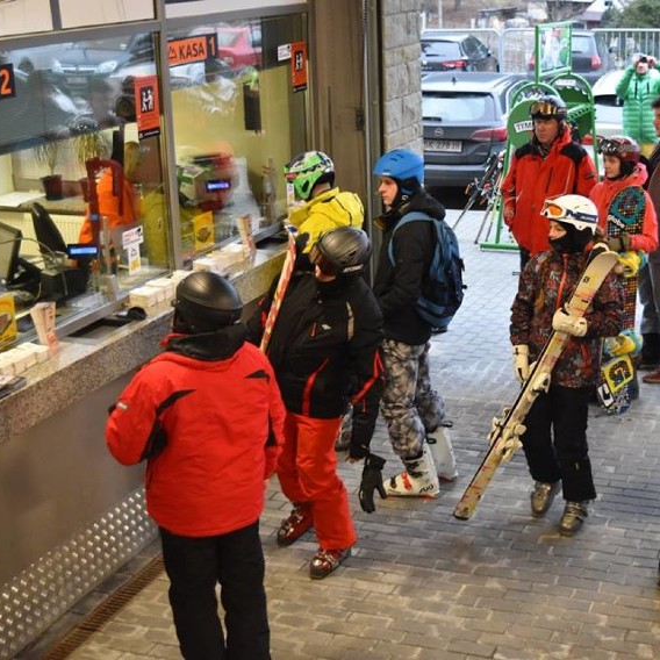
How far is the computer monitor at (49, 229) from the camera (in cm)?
547.7
